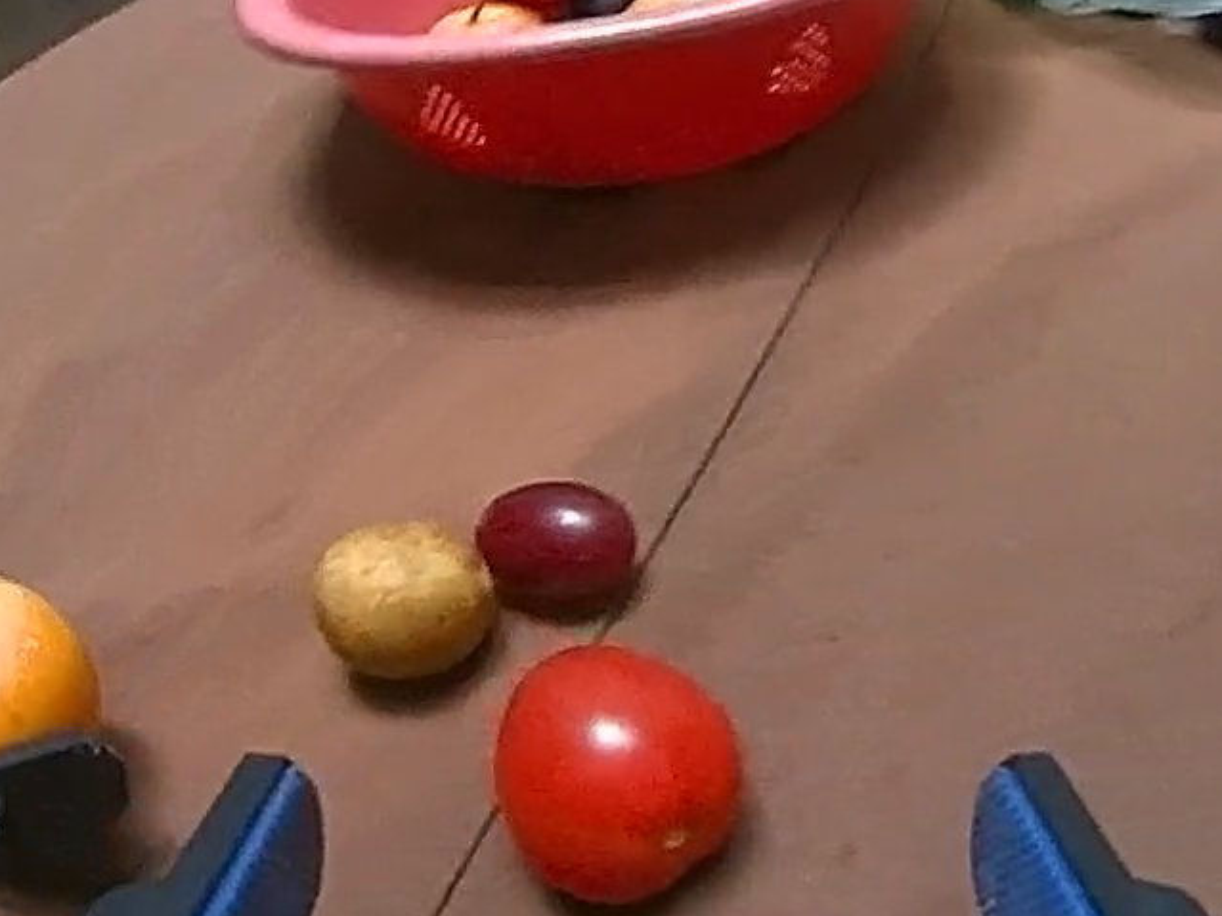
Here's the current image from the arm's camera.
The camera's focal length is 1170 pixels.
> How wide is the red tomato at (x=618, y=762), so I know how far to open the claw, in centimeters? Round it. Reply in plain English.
That'd be about 3 cm.
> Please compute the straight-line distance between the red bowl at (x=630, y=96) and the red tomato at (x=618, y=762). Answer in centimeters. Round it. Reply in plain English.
Somewhere around 15 cm.
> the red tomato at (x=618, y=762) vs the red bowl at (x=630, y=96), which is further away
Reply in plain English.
the red bowl
